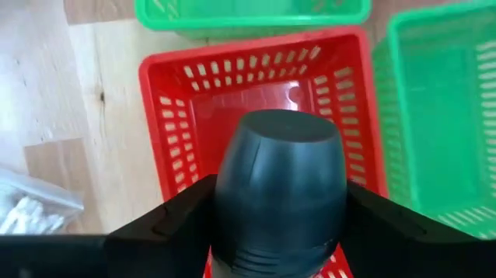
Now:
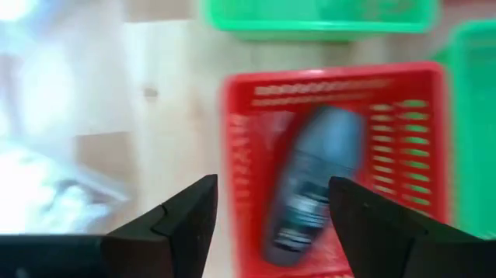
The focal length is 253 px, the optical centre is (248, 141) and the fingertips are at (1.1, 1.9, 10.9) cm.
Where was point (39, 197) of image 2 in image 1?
out of view
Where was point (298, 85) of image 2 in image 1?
[229, 62]
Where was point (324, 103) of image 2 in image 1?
[269, 81]
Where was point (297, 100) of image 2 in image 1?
[238, 79]
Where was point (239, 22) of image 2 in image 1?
[180, 20]
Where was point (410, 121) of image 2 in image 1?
[345, 90]
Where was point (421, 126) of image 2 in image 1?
[355, 94]
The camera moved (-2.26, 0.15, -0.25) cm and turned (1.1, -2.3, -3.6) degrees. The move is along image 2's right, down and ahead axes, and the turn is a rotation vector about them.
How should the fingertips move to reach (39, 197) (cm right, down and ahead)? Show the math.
Same point in image 1: out of view, so can't triangulate
Estimated depth ≈ 17.7 cm
Right of the camera ≈ -14.8 cm
Down from the camera ≈ 4.0 cm
From the fingertips = (right, down, depth) − fingertips = (-14.8, 4.0, 17.7) − (1.1, 1.9, 10.9) = (-15.9, 2.1, 6.8) cm
Would closing now pinch that exact spot? no
